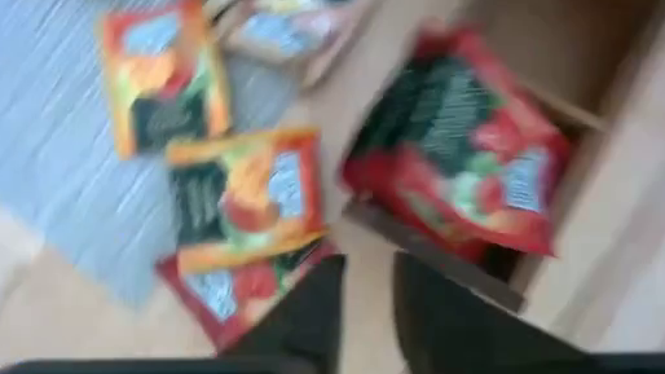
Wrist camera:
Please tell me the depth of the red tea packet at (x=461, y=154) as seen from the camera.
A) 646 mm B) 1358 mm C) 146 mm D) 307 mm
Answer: C
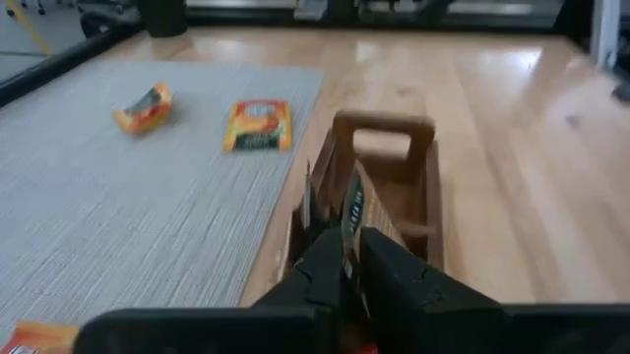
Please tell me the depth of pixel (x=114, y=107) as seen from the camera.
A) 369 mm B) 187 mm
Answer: A
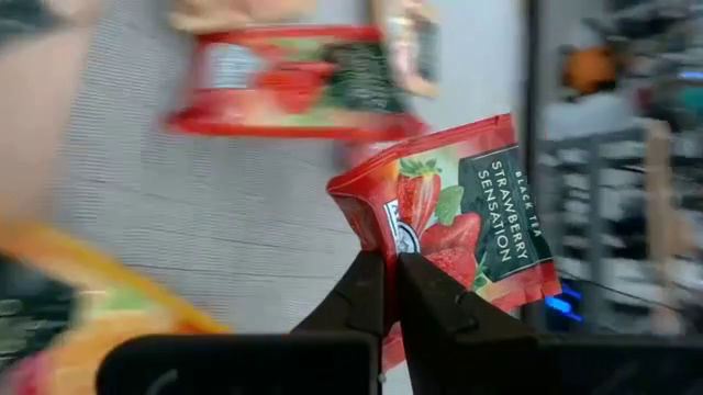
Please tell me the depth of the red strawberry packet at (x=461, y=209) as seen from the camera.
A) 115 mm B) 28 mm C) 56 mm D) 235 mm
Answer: A
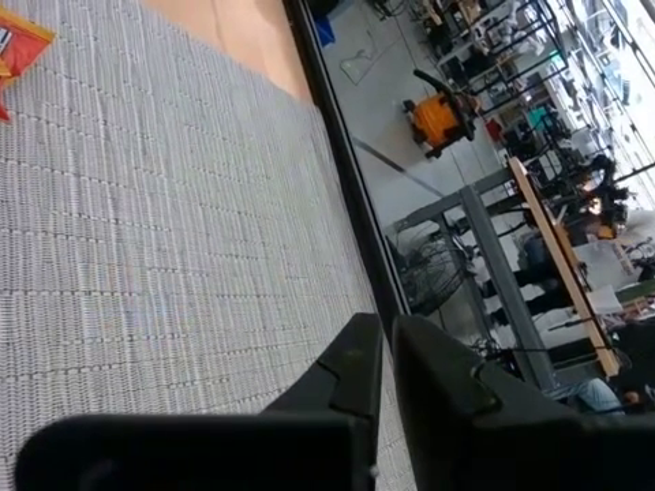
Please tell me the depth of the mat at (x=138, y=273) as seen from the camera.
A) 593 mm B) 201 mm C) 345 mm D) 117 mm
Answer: B
